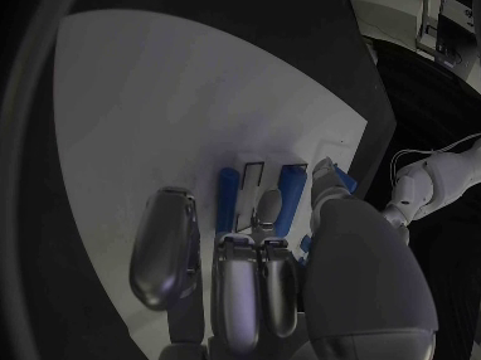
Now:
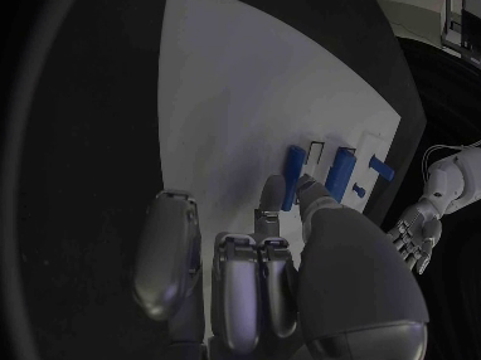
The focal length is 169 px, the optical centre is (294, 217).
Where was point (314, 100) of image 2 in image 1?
[251, 112]
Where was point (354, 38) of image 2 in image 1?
[307, 35]
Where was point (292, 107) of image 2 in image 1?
[221, 125]
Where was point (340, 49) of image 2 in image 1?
[287, 49]
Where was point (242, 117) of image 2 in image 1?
[155, 148]
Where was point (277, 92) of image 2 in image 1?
[198, 110]
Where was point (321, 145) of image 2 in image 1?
[261, 165]
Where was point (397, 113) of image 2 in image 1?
[363, 118]
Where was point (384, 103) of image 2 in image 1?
[347, 108]
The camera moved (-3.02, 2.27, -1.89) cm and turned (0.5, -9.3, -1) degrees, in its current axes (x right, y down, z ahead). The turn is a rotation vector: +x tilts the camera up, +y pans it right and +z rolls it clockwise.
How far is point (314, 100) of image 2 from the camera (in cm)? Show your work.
Same point in image 1: (251, 112)
Lens distortion: too large to triangulate
Depth ≈ 14.0 cm
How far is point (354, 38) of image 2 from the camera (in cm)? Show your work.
Same point in image 1: (307, 35)
Lens distortion: too large to triangulate
Depth ≈ 13.3 cm
